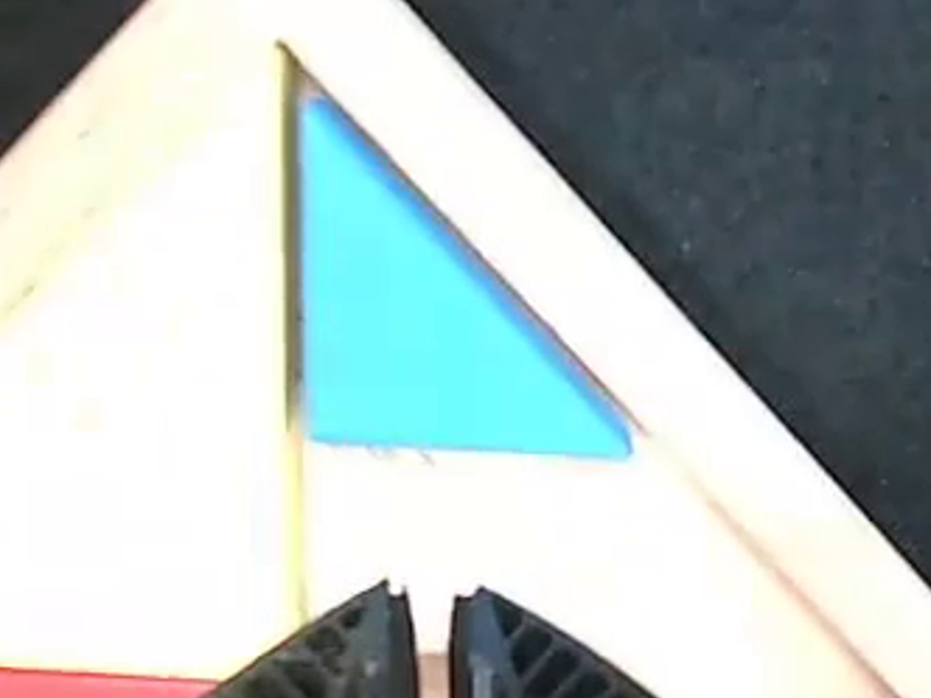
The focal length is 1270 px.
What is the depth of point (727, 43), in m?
0.129
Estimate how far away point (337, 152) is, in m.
0.129
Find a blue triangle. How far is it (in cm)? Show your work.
Location: (424, 357)
Edges: (309, 420), (479, 265)
Span in the image = sqrt((479 - 309)^2 + (420 - 265)^2) = 230 px
Actual span: about 2.5 cm
Depth = focal length * actual span / span in the image = 1270 * 2.5 / 230 = 13.8 cm
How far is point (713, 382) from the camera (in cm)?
14.0
